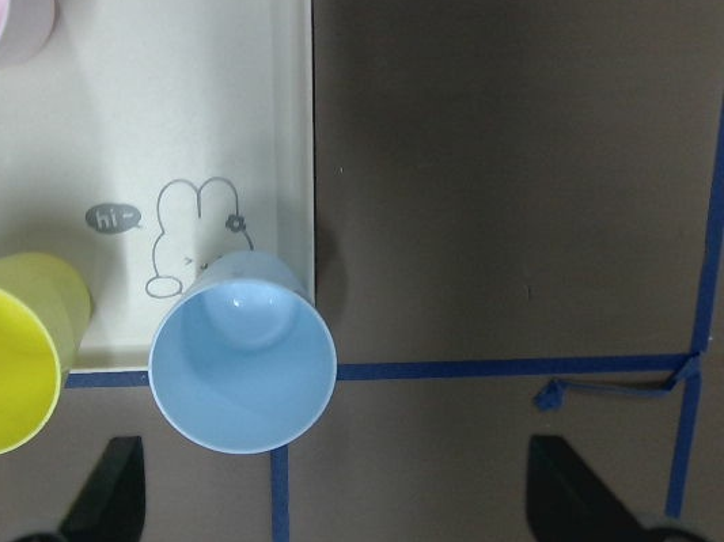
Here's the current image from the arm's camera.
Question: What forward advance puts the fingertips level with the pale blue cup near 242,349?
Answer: roughly 17.7 cm

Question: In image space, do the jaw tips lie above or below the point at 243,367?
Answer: below

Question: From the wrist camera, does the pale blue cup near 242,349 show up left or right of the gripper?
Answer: left

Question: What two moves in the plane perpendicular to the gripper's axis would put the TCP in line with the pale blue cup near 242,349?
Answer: left by 4.1 cm; down by 3.1 cm

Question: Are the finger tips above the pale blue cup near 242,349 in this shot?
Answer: no

